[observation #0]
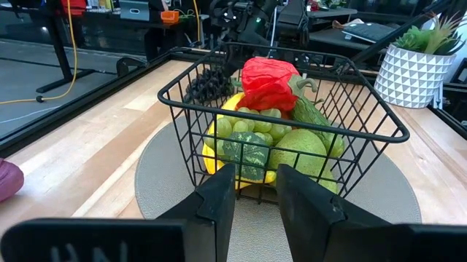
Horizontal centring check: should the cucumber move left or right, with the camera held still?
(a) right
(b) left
(b)
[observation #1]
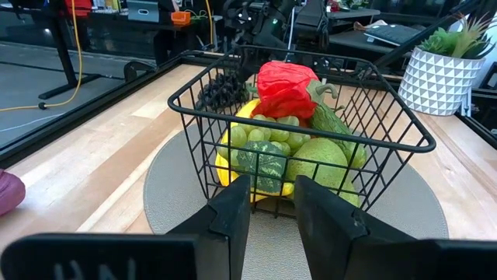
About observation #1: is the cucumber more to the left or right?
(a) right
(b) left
(a)
